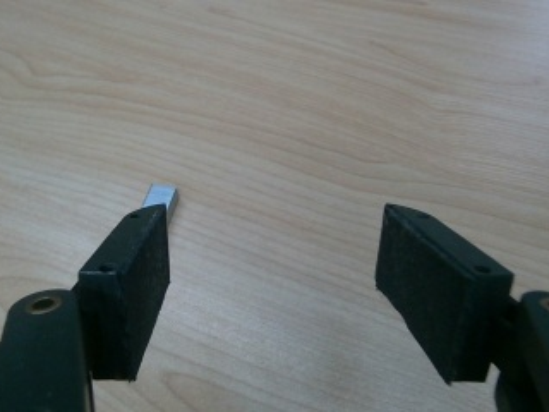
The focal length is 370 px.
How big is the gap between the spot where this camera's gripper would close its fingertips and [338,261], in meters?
0.056

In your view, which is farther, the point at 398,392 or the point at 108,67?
the point at 108,67

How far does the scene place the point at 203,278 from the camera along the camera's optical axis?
0.152 metres

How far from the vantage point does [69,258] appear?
0.509 feet

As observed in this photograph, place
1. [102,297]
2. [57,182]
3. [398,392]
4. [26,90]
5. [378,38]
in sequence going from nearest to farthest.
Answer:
1. [102,297]
2. [398,392]
3. [57,182]
4. [26,90]
5. [378,38]

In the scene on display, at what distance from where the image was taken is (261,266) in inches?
6.13

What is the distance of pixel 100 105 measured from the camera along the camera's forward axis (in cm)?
20.8

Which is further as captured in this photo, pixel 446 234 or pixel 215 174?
pixel 215 174

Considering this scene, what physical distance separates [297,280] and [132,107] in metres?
0.137

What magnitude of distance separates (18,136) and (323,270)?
0.179 metres

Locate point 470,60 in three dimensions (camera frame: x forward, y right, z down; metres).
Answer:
(0.232, 0.116, -0.086)

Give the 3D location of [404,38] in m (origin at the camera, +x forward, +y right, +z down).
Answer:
(0.244, 0.082, -0.106)

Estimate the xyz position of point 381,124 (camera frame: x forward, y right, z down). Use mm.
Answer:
(202, 56, -43)

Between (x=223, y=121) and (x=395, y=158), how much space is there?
9.1 centimetres

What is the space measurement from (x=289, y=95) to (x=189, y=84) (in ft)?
0.195

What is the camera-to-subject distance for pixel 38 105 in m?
0.208

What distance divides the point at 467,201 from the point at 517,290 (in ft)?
0.139

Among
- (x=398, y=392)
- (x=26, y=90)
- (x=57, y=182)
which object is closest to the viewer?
(x=398, y=392)

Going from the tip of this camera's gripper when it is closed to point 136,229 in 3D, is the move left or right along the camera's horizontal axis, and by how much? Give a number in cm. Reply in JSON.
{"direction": "left", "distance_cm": 3.0}

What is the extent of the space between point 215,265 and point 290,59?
143 mm

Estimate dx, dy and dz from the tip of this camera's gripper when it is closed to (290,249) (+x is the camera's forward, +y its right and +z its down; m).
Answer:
(0.048, 0.008, 0.012)

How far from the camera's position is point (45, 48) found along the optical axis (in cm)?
23.9

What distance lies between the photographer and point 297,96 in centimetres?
21.3

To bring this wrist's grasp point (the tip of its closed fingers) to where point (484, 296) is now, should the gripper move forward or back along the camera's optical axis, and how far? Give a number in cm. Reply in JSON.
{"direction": "back", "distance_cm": 4.3}

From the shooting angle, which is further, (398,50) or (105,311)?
(398,50)

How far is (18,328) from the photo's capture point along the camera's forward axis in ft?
0.185

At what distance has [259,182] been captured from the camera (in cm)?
18.0
